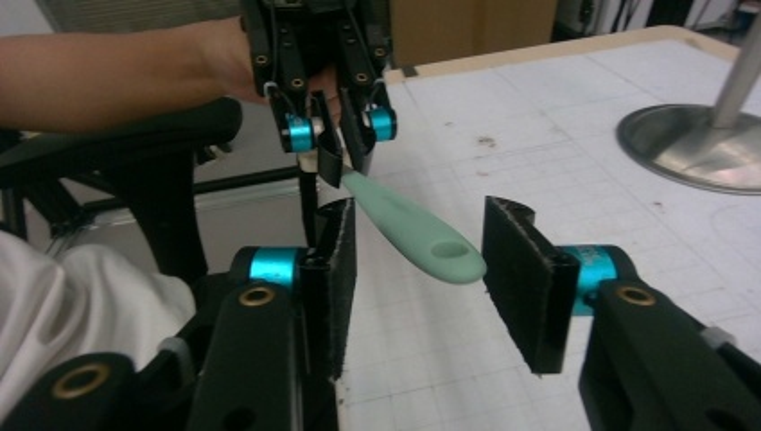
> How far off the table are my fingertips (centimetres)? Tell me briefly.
The fingertips are 13.3 cm off the table.
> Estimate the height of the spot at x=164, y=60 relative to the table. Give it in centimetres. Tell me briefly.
Measured up from the table, the spot at x=164, y=60 is at 12.5 cm.
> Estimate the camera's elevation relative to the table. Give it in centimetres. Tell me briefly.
The camera is 21.3 cm above the table.
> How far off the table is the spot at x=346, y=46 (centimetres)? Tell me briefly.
Measured up from the table, the spot at x=346, y=46 is at 14.8 cm.
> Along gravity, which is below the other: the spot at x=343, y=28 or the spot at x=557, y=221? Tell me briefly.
Of the spot at x=343, y=28 and the spot at x=557, y=221, the spot at x=557, y=221 is lower.
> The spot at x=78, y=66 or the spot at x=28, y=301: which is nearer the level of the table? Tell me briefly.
Of the spot at x=78, y=66 and the spot at x=28, y=301, the spot at x=28, y=301 is lower.
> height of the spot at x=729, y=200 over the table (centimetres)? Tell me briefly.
Measured up from the table, the spot at x=729, y=200 is at 0.0 cm.
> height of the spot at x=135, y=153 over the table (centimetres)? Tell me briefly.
The spot at x=135, y=153 is 3.1 cm above the table.
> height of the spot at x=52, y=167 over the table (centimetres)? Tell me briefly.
Relative to the table, the height of the spot at x=52, y=167 is 2.7 cm.
